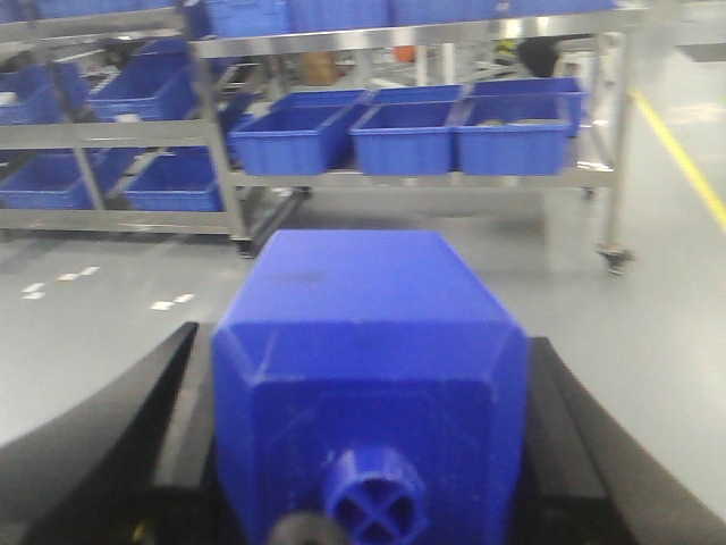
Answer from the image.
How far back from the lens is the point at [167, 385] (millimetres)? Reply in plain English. Looking through the camera, the point at [167, 385] is about 93 mm away.
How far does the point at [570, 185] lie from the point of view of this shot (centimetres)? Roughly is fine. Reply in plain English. Relative to the camera, the point at [570, 185] sits at a depth of 186 cm.
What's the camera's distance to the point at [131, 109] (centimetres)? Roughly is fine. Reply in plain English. The camera sees the point at [131, 109] at a depth of 225 cm.
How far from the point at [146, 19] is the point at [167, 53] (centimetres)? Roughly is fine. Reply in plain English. As the crow flies, the point at [167, 53] to the point at [146, 19] is 37 cm.
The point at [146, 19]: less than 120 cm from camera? No.
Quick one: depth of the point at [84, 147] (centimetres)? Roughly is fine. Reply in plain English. The point at [84, 147] appears at a camera distance of 239 cm.
